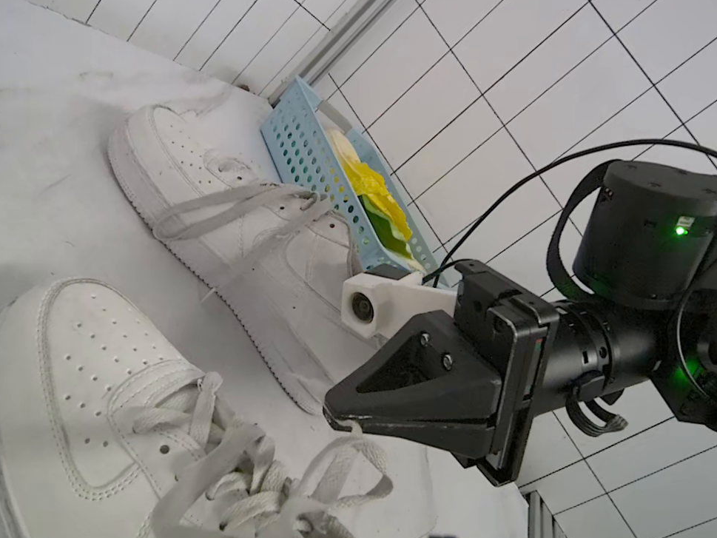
the surface at column 110, row 200 depth from viewpoint - 34.8 centimetres
nearer the camera, the surface at column 89, row 301 or the surface at column 325, row 105 - The surface at column 89, row 301
depth to the surface at column 588, row 471 - 73.2 centimetres
measured distance the surface at column 110, row 200 to the surface at column 89, row 301 - 15.6 centimetres
the surface at column 75, row 372 distance from viewpoint - 19.4 centimetres
distance from camera to the surface at column 656, row 291 - 26.4 centimetres
